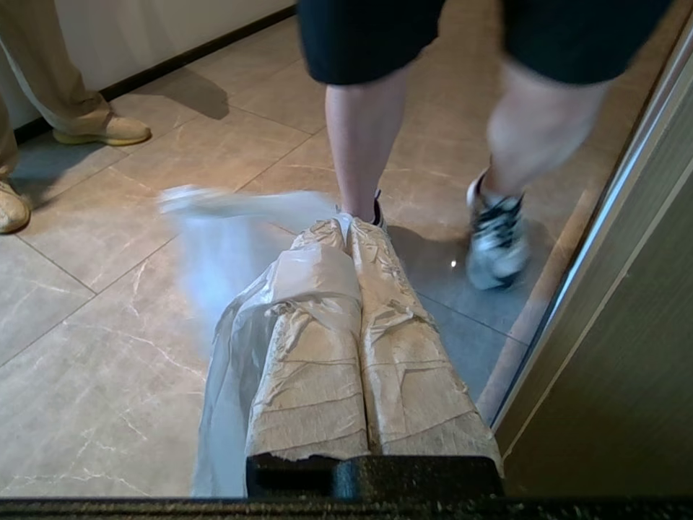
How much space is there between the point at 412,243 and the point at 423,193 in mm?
212

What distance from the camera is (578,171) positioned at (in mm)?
1402

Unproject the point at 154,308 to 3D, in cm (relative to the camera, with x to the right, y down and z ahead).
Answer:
(-41.4, 10.3, 97.2)

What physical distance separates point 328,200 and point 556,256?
1.879 ft

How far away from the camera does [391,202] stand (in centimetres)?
125.8

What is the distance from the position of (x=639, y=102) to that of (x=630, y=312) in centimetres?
182.5

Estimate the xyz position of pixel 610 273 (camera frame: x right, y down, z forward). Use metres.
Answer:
(0.136, 0.007, 0.256)

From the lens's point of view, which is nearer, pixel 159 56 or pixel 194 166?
pixel 194 166

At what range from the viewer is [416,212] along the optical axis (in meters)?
1.234

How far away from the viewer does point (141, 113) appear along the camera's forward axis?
159.4cm

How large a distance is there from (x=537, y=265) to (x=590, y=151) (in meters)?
0.583

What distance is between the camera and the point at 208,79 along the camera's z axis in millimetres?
1792

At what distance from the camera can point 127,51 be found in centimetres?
164.4

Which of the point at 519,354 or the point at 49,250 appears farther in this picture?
the point at 49,250

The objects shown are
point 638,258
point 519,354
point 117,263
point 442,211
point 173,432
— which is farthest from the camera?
point 442,211

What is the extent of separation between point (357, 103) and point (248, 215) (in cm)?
54.2

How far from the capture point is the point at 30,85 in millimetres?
1198

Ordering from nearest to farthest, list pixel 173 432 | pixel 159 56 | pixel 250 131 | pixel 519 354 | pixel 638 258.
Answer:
pixel 638 258
pixel 173 432
pixel 519 354
pixel 250 131
pixel 159 56

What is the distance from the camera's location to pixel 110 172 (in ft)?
4.362

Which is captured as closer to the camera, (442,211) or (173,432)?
(173,432)

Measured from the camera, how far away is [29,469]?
71.9cm

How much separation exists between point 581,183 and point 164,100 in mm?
1402

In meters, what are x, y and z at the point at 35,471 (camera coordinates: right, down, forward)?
(-0.508, 0.346, 0.716)
